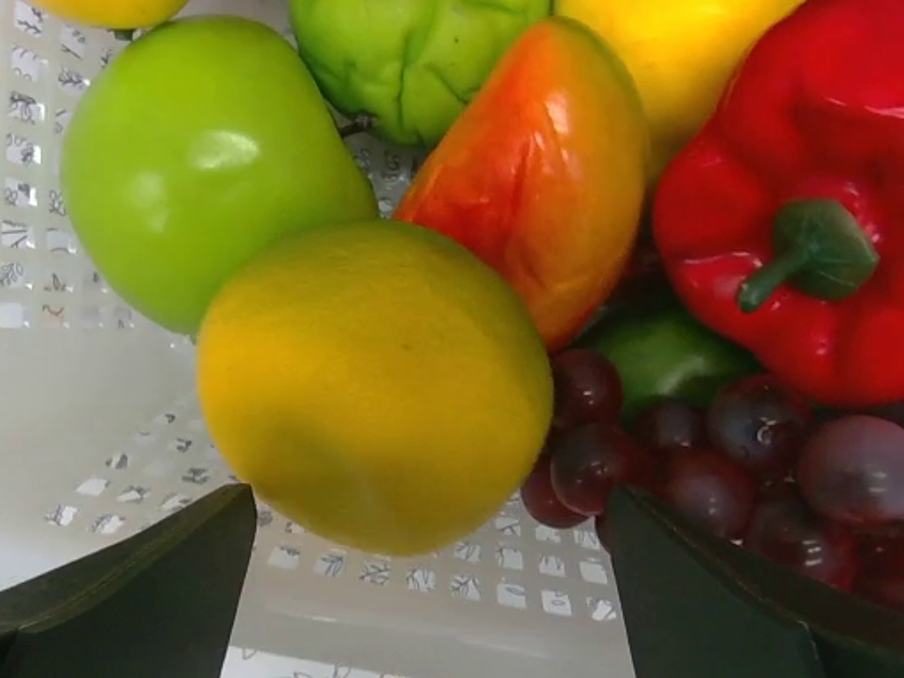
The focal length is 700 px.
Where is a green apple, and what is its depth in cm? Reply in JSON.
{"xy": [204, 160], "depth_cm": 15.2}
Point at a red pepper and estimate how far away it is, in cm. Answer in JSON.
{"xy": [832, 176], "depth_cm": 12.8}
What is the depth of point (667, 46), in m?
0.15
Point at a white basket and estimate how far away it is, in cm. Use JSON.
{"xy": [46, 443], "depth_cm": 16.7}
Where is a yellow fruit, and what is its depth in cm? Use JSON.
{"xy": [377, 385], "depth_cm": 12.1}
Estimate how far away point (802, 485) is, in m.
0.14
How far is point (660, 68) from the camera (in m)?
0.16
